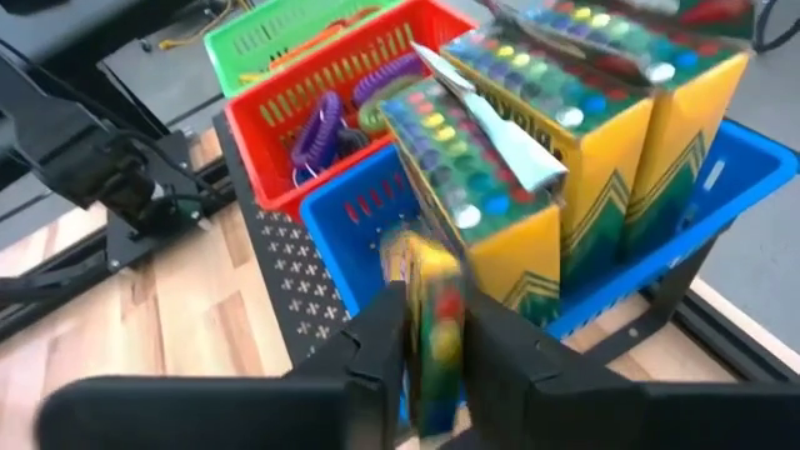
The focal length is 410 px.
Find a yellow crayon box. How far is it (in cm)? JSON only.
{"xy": [493, 220], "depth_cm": 9.8}
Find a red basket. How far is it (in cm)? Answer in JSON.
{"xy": [268, 113], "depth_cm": 26.9}
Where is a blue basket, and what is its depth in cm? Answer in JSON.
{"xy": [751, 164], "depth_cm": 13.6}
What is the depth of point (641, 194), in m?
0.138
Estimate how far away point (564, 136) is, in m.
0.111
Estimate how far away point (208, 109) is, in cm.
217.4
